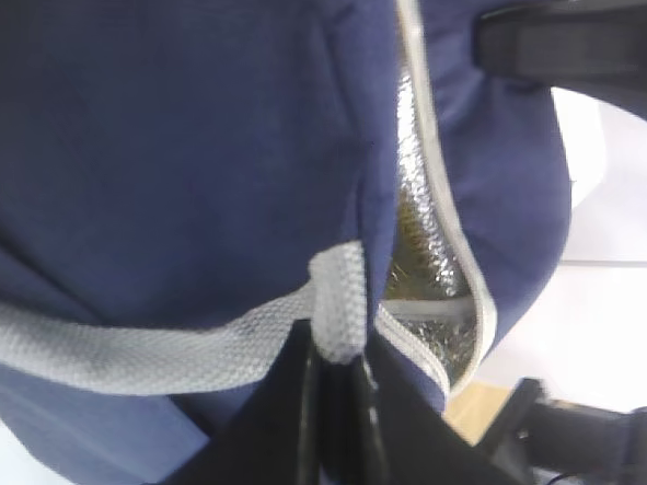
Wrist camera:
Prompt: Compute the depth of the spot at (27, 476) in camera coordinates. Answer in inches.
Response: 9.5

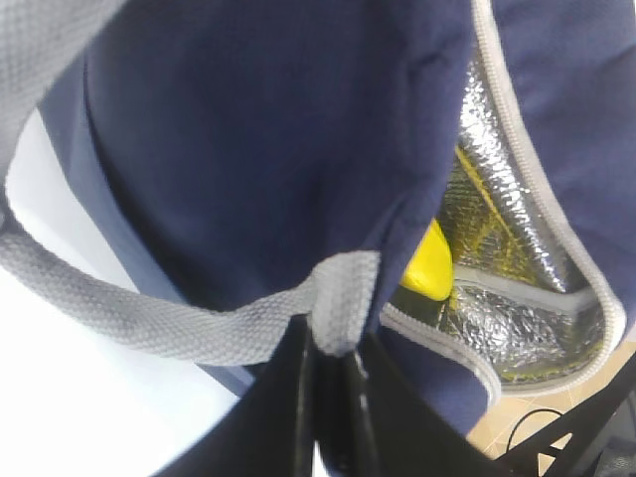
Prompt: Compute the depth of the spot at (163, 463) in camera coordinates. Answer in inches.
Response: 10.2

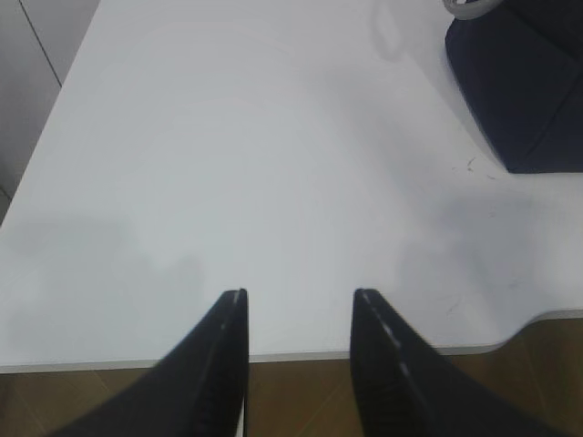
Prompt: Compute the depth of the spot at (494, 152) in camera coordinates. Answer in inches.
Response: 17.2

